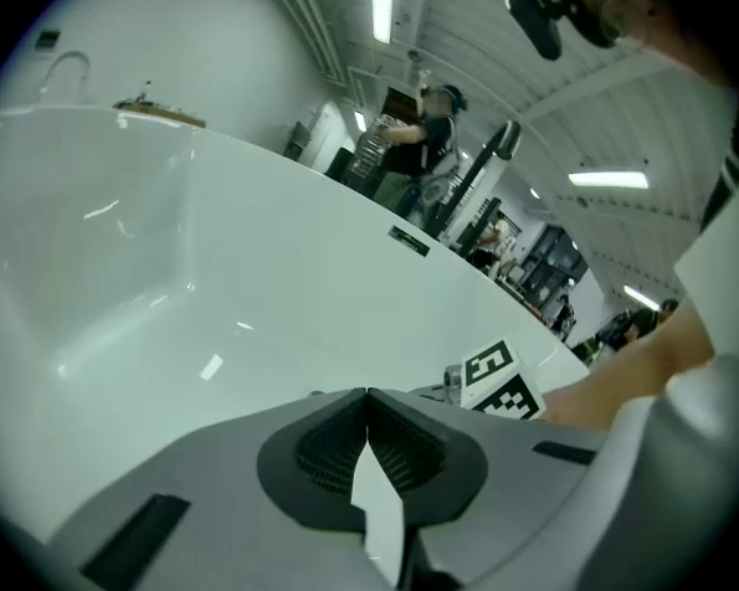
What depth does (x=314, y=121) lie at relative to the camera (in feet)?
9.70

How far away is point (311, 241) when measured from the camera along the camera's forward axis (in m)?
0.43

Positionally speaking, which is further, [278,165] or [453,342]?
[453,342]

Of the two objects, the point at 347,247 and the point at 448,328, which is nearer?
the point at 347,247

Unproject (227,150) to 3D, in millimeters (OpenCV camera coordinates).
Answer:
(-380, -391, 353)

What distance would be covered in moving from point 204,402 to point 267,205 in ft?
1.68

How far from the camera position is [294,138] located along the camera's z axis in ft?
9.06

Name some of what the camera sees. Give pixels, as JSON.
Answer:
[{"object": "person", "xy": [412, 143]}]

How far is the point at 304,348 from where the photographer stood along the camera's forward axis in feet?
1.62

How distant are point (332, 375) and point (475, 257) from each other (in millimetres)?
2327

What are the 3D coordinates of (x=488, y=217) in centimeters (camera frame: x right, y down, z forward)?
(33.0, -21.3, 44.7)

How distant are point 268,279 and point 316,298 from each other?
0.444 ft

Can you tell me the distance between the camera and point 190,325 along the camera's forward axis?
0.38 meters

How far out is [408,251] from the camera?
17.82 inches

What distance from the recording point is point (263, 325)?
479 mm

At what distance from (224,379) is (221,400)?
55mm

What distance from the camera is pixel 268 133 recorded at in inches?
87.79
